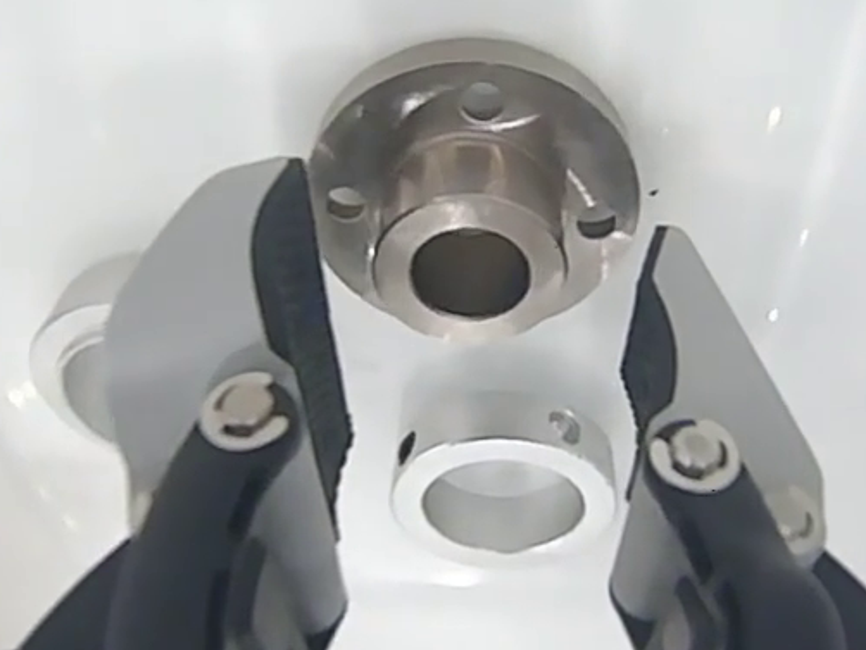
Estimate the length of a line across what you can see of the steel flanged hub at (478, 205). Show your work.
True size ≈ 4.7 cm
Opposite edges: (442, 42), (507, 333)
Size in pixels = √((507 − 442)² + (333 − 42)²) = 298 px
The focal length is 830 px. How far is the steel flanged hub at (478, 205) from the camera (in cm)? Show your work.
Depth = focal length × true size / size in pixels = 830 × 4.7 / 298 = 13.1 cm
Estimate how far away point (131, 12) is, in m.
0.13
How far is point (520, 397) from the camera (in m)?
0.17
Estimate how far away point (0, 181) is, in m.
0.15
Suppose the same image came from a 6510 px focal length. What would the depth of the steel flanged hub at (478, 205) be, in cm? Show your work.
Depth = focal length × true size / size in pixels = 6510 × 4.7 / 298 = 102.7 cm
